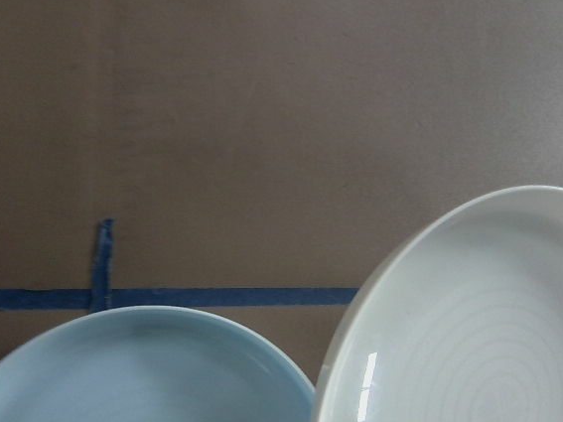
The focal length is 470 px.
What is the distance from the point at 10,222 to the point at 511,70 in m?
0.323

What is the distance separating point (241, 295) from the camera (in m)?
0.252

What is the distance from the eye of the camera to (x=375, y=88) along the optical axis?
11.56 inches

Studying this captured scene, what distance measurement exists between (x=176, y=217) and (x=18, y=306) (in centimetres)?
8.6

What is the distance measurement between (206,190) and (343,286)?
0.095 m

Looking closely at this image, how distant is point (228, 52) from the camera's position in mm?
271

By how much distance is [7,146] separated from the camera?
23.2cm

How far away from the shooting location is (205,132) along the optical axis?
260mm

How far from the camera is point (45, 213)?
0.232 metres

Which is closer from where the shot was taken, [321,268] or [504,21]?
[321,268]

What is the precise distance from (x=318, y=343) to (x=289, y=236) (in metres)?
0.062

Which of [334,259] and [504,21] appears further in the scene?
[504,21]

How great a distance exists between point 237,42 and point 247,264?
0.129m

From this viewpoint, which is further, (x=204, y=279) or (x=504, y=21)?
(x=504, y=21)

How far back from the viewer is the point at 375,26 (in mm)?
300

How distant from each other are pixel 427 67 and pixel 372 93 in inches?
1.78

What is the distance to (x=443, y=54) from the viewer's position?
31.1 cm

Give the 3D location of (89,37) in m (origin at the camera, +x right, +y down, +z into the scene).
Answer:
(-0.102, -0.093, 0.252)

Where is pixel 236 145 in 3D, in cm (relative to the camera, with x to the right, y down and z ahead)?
(-2.5, -3.7, 26.4)

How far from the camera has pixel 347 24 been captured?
0.968ft

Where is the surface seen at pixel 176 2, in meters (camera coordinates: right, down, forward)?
(-0.059, -0.118, 0.268)
